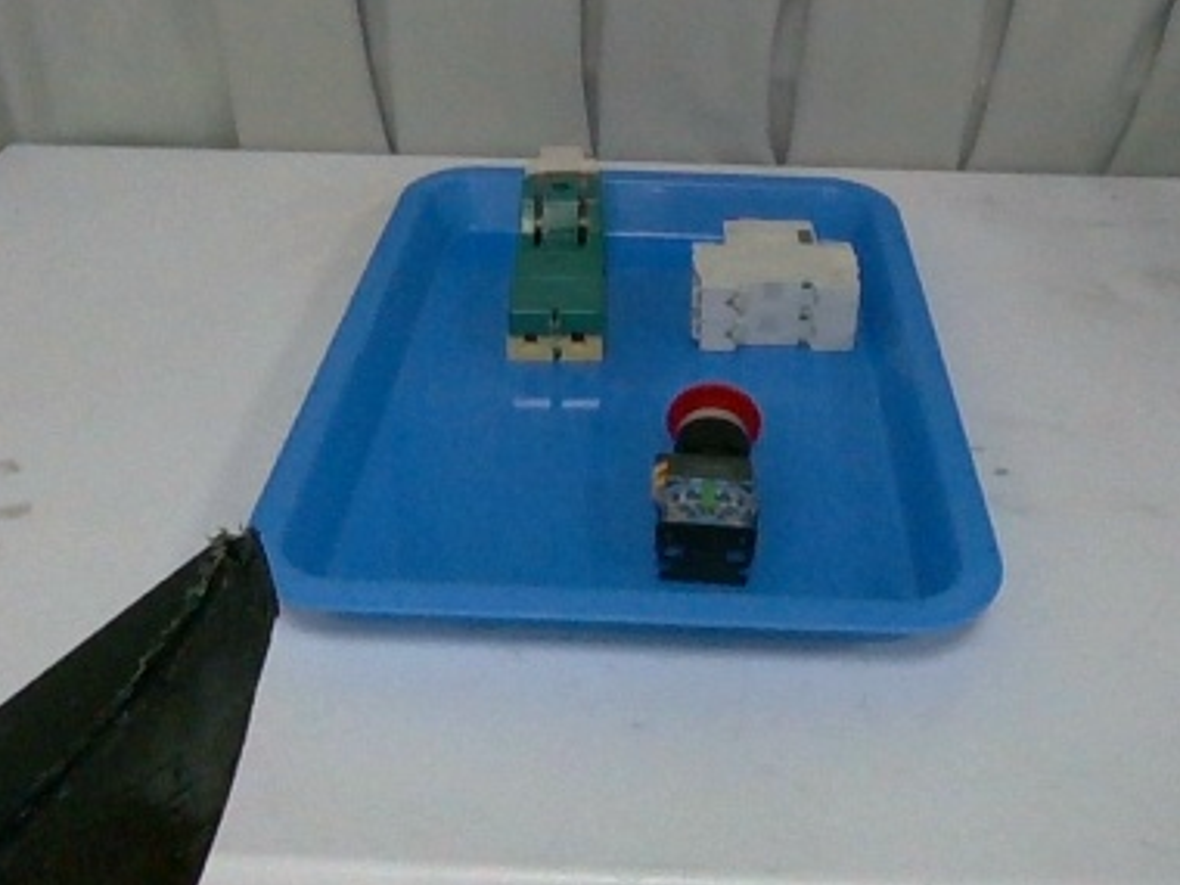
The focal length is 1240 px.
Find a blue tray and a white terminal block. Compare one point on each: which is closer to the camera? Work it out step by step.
Blue tray: at (458, 479), depth ≈ 50.8 cm
White terminal block: at (774, 287), depth ≈ 57.9 cm
Compare the depths: 50.8 < 57.9
Answer: blue tray
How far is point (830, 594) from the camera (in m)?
0.454
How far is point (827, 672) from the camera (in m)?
0.424
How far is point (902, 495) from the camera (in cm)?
49.6
